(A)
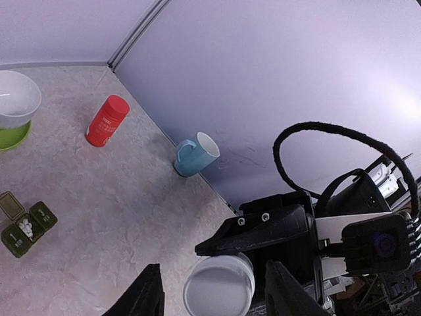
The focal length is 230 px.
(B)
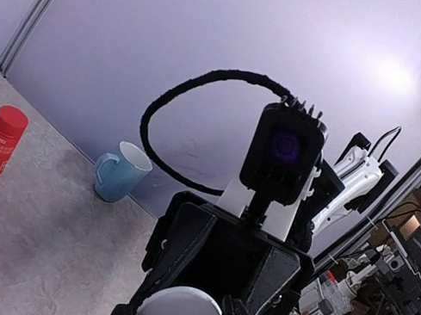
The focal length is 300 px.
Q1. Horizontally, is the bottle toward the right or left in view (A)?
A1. left

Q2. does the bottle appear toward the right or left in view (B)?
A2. left

